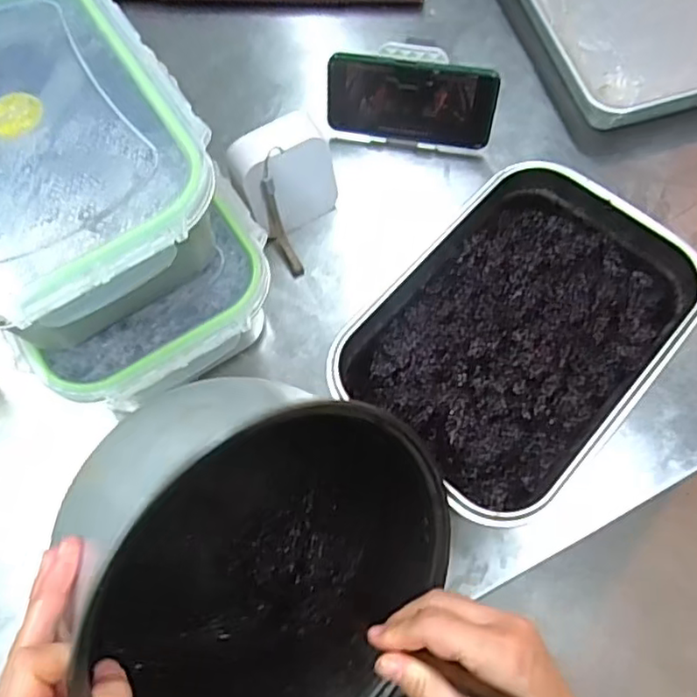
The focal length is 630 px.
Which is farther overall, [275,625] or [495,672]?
[275,625]

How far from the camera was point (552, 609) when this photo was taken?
52.28 inches

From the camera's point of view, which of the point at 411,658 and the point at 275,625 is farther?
the point at 275,625

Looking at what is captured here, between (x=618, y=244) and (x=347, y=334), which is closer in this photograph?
(x=347, y=334)

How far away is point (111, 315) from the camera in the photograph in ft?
1.568

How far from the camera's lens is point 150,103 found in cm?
43.5

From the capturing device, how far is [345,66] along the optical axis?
23.90 inches

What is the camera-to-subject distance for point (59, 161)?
1.366ft

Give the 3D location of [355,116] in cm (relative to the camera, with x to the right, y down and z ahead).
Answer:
(0.7, -23.7, 64.0)

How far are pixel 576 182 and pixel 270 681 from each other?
0.459 metres

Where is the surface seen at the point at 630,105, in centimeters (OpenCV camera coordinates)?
(28.5, -24.6, 63.5)

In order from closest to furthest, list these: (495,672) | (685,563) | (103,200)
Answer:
(495,672), (103,200), (685,563)

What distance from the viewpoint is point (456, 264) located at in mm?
535

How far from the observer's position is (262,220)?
59.1cm

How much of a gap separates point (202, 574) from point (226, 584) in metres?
0.019

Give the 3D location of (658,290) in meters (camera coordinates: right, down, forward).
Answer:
(0.258, -0.048, 0.523)

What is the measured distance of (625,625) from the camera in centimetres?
130.7

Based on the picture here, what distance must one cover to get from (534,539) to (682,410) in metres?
0.176

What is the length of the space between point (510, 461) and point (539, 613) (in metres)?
1.024

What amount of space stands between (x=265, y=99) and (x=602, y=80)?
35.5 centimetres

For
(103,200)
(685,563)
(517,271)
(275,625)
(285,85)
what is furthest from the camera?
(685,563)

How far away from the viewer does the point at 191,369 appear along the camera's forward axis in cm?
47.5

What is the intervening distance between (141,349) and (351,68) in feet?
1.118
